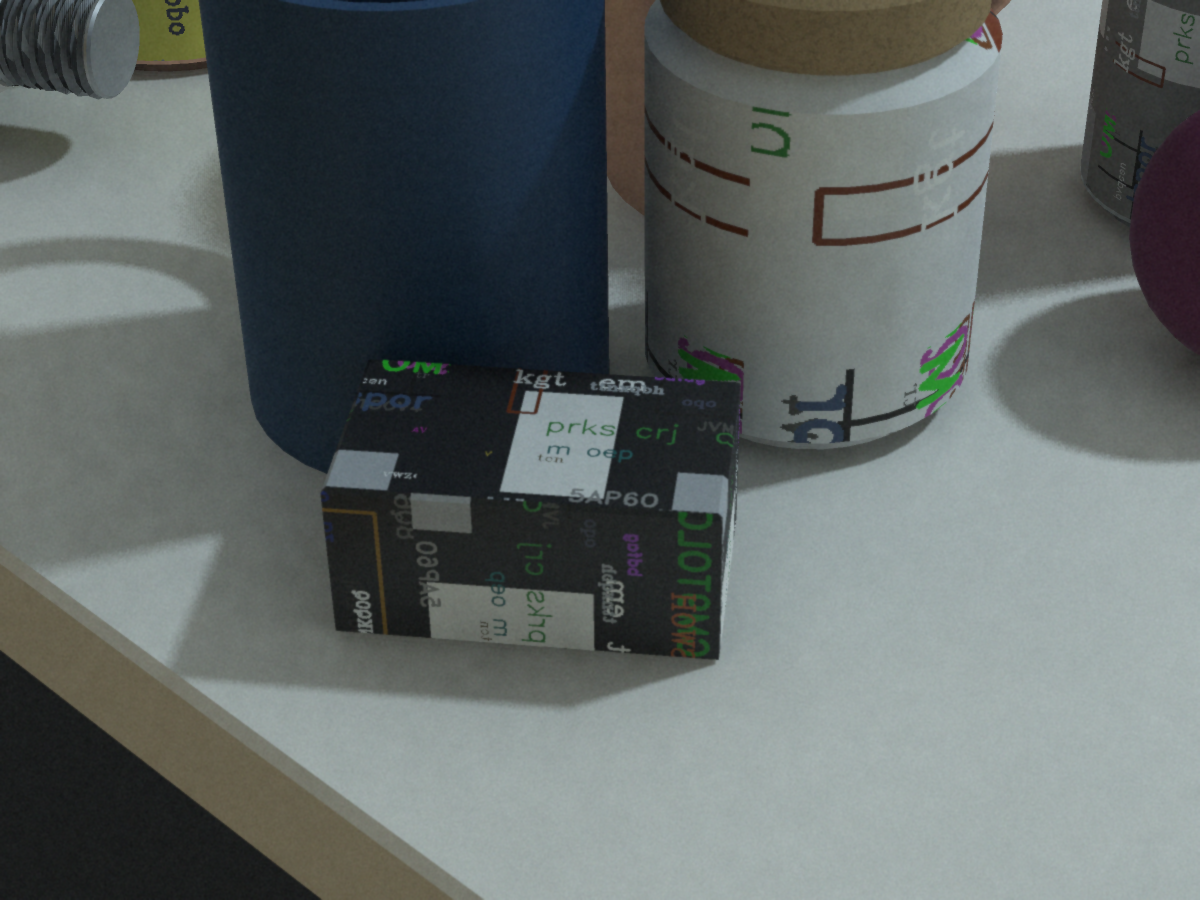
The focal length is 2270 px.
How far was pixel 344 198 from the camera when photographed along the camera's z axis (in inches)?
15.39

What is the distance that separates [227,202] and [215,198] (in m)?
0.10

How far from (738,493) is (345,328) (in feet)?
0.26

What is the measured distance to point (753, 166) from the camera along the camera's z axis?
1.296 feet

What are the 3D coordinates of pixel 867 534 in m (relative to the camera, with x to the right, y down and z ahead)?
(0.049, 0.015, 0.416)

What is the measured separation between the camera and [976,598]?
401 mm

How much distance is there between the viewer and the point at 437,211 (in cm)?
39.2

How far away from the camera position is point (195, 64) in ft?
1.83

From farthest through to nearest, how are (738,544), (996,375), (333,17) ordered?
(996,375)
(738,544)
(333,17)

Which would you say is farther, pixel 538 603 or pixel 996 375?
pixel 996 375

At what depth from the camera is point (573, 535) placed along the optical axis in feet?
1.23

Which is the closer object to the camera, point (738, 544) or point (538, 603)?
point (538, 603)

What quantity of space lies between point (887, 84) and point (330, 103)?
0.310 feet

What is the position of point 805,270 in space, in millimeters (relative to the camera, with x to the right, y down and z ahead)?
(37, -32, 405)

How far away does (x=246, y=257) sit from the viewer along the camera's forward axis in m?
0.42

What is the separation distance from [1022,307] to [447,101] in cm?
15.1

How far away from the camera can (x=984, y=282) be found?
482 mm

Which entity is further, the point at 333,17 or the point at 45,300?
the point at 45,300

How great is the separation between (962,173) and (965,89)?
1.8cm

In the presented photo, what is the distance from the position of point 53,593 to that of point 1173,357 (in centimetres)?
22.5

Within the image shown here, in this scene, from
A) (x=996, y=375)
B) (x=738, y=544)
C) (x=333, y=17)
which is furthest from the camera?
(x=996, y=375)

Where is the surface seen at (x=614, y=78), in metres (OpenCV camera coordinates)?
(0.003, -0.081, 0.497)

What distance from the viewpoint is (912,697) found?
381mm
